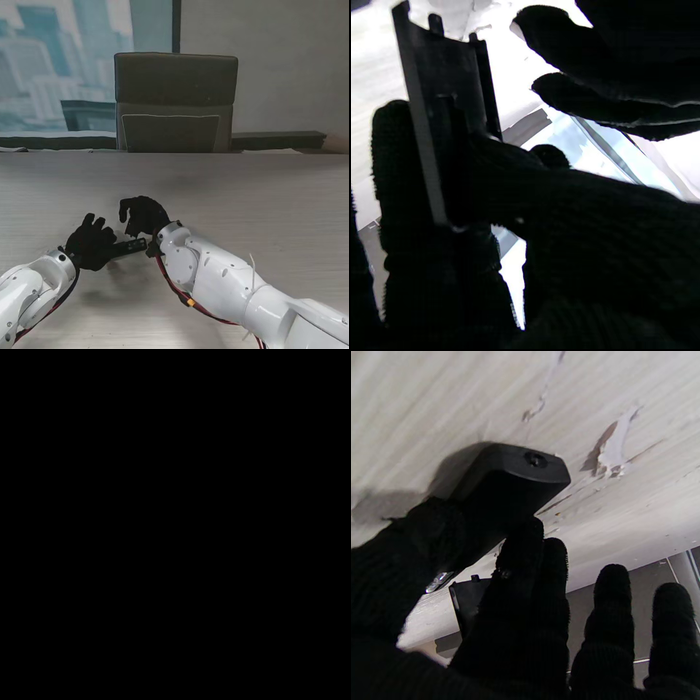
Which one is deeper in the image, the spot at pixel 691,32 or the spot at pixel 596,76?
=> The spot at pixel 596,76
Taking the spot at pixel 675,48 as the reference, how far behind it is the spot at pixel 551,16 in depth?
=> About 2.6cm
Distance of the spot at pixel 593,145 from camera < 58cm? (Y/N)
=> N
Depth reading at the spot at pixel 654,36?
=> About 8.6cm
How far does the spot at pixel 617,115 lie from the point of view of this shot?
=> About 13.1cm
